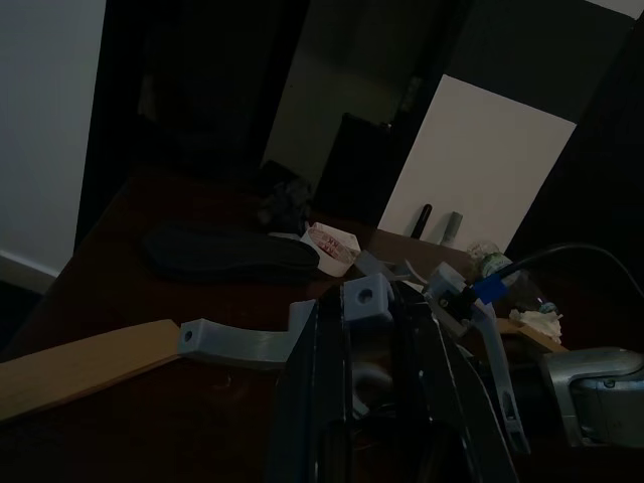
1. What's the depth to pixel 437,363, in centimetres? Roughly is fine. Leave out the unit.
8
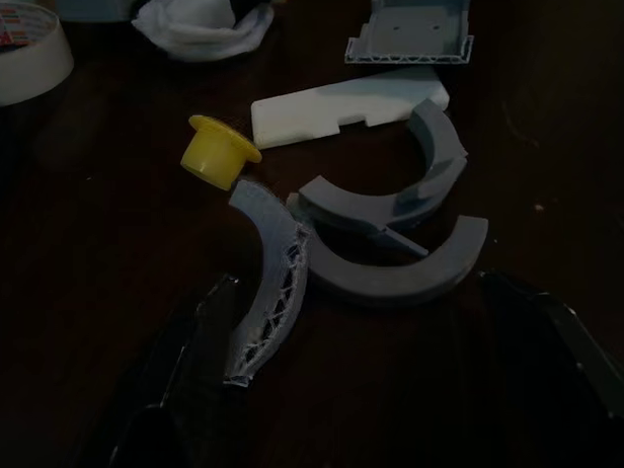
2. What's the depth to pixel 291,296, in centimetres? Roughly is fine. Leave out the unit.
11
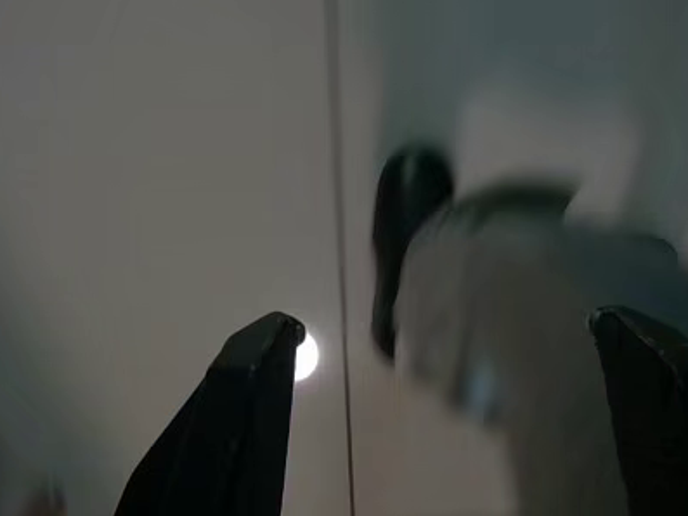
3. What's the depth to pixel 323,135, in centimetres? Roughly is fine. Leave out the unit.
59
